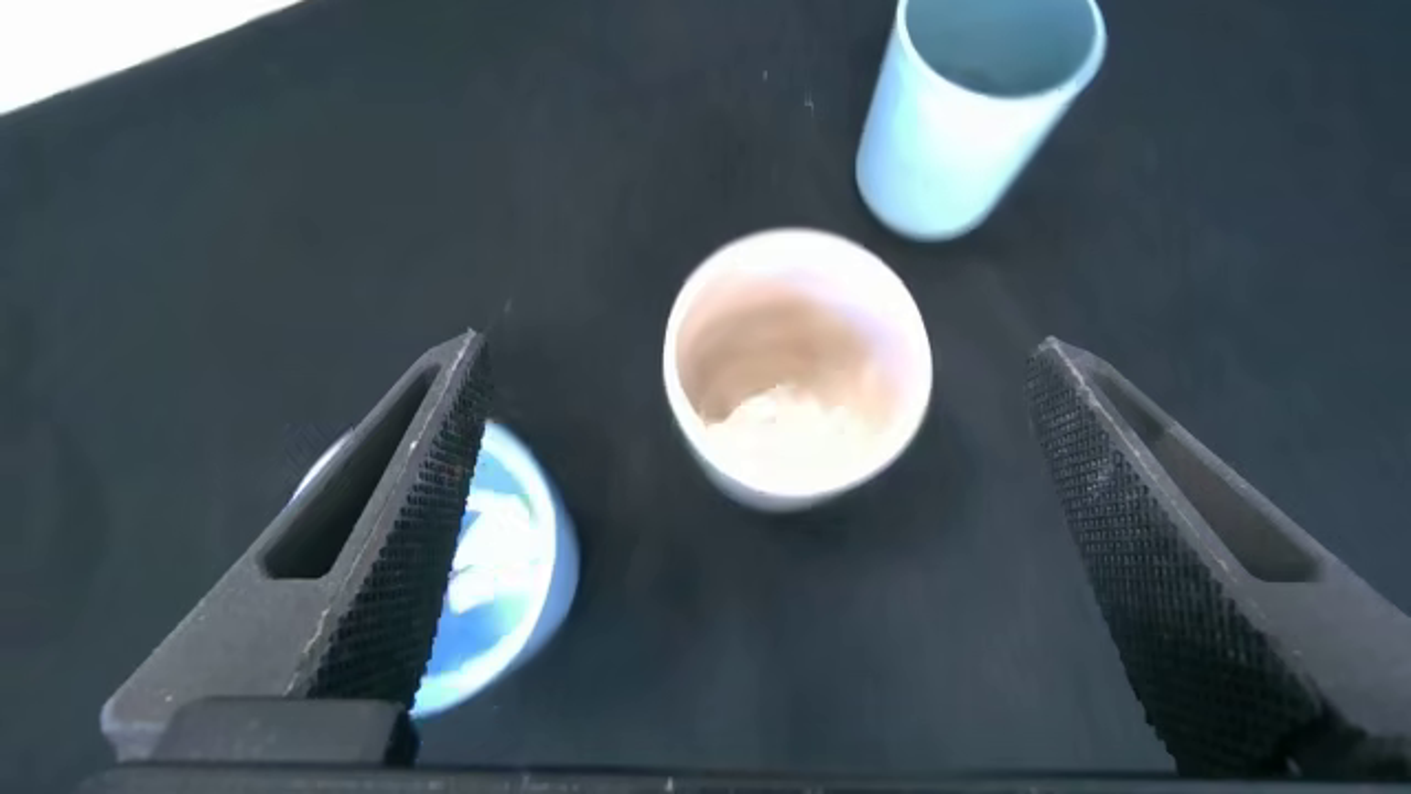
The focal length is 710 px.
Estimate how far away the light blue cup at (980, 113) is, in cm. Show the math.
Physical size ≈ 6.2 cm
Opposite edges: (878, 85), (1048, 132)
Apparent size = sqrt((1048 - 878)^2 + (132 - 85)^2) = 176 px
Distance = focal length * physical size / apparent size = 710 * 6.2 / 176 = 25.0 cm
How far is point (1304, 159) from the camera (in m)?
0.339
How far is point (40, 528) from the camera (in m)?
0.307
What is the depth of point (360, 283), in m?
0.338
